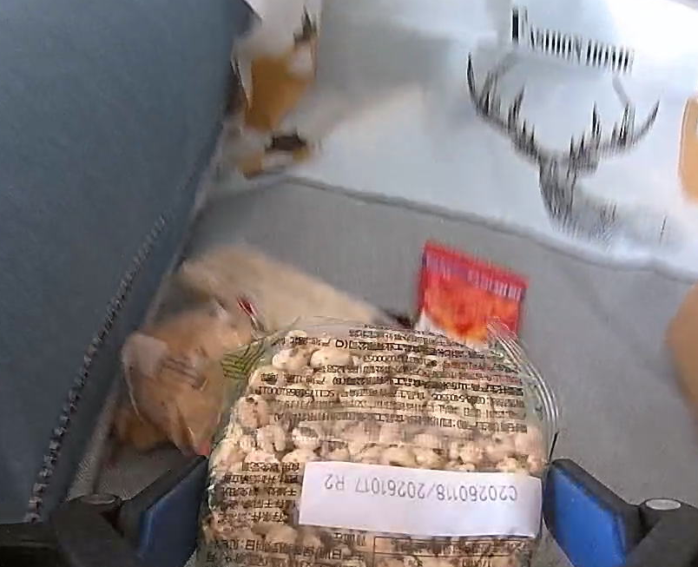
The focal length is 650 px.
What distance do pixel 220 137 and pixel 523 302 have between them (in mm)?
259

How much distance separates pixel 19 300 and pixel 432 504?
0.133 m

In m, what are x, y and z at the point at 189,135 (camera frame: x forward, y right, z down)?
(0.364, -0.093, -0.086)

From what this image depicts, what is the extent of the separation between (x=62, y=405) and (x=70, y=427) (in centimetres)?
1.3

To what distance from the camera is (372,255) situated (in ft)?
1.249

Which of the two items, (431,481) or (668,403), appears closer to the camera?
(431,481)

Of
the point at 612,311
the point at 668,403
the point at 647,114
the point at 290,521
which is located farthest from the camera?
the point at 647,114

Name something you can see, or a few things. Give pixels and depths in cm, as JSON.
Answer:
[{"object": "round puffed-grain pack", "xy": [373, 471], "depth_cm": 12.6}]

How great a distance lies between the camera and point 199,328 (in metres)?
0.248

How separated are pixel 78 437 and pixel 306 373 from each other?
0.459 ft

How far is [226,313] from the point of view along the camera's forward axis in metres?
0.250

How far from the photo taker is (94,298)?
0.242m

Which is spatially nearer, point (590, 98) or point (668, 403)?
point (668, 403)

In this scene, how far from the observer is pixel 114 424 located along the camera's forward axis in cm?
25.7

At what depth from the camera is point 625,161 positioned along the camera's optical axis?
54.3 centimetres

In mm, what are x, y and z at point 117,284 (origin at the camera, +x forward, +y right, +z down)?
(270, -101, 0)

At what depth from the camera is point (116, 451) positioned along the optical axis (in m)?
0.254

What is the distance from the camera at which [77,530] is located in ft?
0.279
